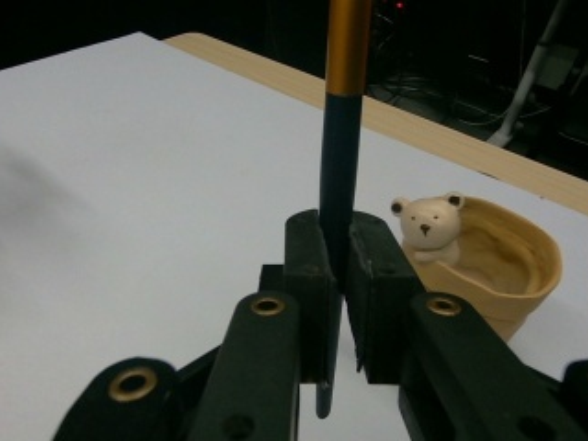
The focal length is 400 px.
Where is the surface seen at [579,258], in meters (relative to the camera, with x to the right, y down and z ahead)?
(0.216, 0.028, 0.297)

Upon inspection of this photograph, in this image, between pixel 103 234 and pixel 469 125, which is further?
pixel 469 125

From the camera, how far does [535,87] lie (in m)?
1.377

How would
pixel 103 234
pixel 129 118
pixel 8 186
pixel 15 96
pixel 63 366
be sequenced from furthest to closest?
pixel 15 96 → pixel 129 118 → pixel 8 186 → pixel 103 234 → pixel 63 366

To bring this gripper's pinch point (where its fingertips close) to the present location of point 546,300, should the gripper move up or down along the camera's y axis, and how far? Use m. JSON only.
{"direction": "down", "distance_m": 0.049}

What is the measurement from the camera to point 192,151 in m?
0.390

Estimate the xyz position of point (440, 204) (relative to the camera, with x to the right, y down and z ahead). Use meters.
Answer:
(0.069, -0.007, 0.188)

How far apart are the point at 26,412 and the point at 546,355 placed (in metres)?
0.301

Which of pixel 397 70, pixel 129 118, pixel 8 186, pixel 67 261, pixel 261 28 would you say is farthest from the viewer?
pixel 397 70

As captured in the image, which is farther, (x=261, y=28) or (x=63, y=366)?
(x=261, y=28)

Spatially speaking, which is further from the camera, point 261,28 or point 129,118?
point 261,28

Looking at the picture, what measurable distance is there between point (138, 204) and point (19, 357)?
0.458 ft

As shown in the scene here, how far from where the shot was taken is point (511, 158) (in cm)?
43.0

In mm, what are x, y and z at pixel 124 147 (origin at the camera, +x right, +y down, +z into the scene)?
(-166, -71, 393)

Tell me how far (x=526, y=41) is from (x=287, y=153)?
1516 millimetres

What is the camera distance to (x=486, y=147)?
1.460 ft

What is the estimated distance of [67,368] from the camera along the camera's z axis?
23.2 cm

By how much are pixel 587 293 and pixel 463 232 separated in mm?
114

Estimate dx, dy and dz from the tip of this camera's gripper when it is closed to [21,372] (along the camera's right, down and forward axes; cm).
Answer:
(-16.7, 8.1, 11.8)

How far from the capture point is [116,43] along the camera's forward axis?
0.583m

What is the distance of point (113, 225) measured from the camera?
1.040ft

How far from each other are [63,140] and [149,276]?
0.213 meters

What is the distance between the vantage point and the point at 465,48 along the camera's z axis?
68.55 inches

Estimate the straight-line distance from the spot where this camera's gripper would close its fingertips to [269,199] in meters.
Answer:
0.233

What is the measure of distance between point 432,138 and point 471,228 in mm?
246

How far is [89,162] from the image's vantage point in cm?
37.5

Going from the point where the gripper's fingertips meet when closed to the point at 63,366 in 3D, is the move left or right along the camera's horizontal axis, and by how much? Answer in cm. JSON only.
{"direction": "left", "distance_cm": 14.5}
